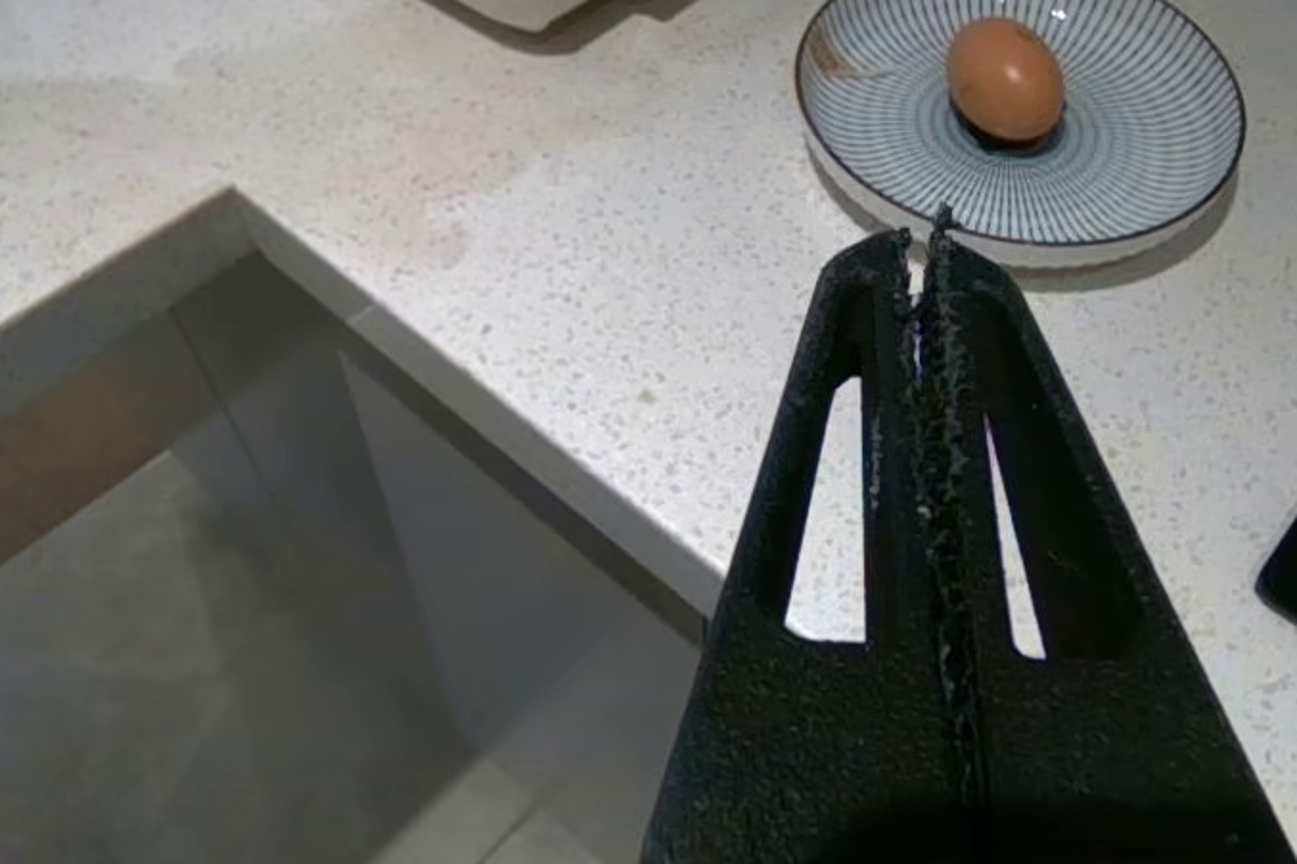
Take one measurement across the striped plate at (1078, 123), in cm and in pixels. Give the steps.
True span ≈ 18.3 cm
Opposite edges: (805, 34), (1231, 174)
Span in the image = √((1231 − 805)² + (174 − 34)²) = 448 px
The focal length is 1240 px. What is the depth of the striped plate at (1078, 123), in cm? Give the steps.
Depth = focal length × true span ÷ span in the image = 1240 × 18.3 ÷ 448 = 50.7 cm
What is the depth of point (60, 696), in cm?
127.4
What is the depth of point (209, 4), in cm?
55.6
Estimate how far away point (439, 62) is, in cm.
53.9
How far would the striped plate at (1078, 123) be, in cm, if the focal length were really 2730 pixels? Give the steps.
Depth = focal length × true span ÷ span in the image = 2730 × 18.3 ÷ 448 = 111.5 cm
